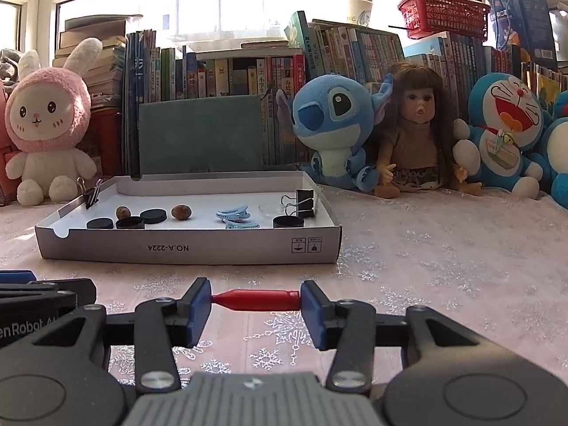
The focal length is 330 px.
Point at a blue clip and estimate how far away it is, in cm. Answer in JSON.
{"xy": [240, 213], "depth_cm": 37.8}
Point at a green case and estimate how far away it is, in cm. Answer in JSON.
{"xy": [208, 133], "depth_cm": 54.8}
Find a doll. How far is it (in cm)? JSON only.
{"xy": [416, 139], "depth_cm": 50.4}
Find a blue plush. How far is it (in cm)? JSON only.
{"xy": [506, 117], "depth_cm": 45.5}
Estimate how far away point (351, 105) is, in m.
0.46
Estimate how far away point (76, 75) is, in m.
0.47
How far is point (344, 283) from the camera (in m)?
0.26
